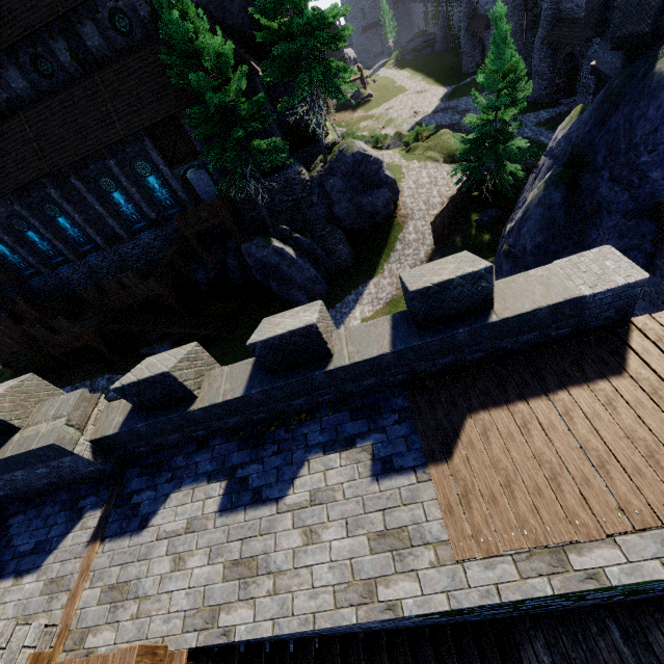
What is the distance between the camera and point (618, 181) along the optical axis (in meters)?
14.1

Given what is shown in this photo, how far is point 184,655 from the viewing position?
16.1 ft

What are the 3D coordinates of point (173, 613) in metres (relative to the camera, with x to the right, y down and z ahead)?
(-2.56, 4.52, 5.34)

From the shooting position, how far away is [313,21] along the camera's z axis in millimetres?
15777

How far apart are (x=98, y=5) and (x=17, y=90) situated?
26.1 ft

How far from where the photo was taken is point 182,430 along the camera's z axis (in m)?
7.23

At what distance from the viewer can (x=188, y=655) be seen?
5342 millimetres

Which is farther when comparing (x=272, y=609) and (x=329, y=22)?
(x=329, y=22)

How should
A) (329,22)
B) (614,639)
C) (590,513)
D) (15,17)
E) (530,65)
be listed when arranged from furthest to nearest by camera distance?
(530,65) → (15,17) → (329,22) → (614,639) → (590,513)

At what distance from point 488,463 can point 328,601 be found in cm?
309

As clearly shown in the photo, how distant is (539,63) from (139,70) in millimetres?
36163

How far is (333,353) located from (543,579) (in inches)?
171

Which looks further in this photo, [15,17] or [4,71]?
[4,71]

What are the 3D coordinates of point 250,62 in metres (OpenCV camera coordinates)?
(-4.72, -15.64, 19.30)

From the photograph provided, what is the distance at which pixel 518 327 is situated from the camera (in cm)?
583

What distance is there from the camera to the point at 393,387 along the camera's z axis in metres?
6.73

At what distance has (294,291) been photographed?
25194 millimetres

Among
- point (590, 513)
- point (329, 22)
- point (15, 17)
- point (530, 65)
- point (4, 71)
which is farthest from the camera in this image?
point (530, 65)

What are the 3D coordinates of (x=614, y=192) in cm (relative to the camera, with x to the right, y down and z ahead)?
(1214, -598, 1431)

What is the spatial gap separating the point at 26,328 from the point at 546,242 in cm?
3460

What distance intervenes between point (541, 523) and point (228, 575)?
4839 millimetres

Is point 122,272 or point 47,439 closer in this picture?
point 47,439

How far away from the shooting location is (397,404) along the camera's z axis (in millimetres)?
6430
